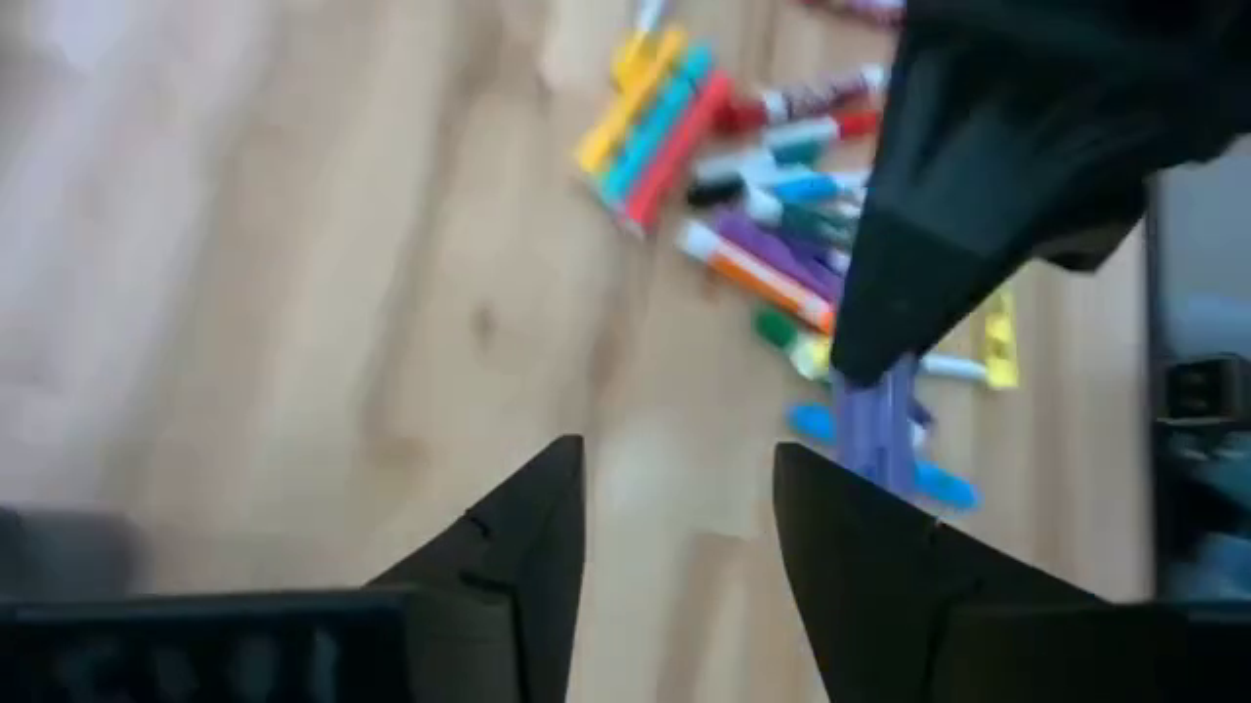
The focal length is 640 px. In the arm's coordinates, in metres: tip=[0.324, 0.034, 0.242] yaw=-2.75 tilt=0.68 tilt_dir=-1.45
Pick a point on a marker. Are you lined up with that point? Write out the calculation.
Marker: at (700, 243)
Going straight down, the gripper lands at: (558, 525)
Gap right in the picture ≈ 0.073 m
Gap up in the picture ≈ 0.157 m
Picture right, in the arm's axes = (cos(yaw), sin(yaw)) = (cos(-2.75), sin(-2.75)) = (-0.924, -0.382)
Picture up, in the arm's axes = (-sin(yaw), cos(yaw)) = (0.382, -0.924)
Move = gap right · picture right + gap up · picture up = 0.073 · (-0.924, -0.382) + 0.157 · (0.382, -0.924) = (-0.007, -0.173) m
Target = tip + move = (0.324, 0.034) + (-0.007, -0.173) = (0.317, -0.139) m
Length of the move = √((-0.007)² + (-0.173)²) = 0.173 m
Lined up (within 0.02 m)? 0.173 ≥ 0.02, so no
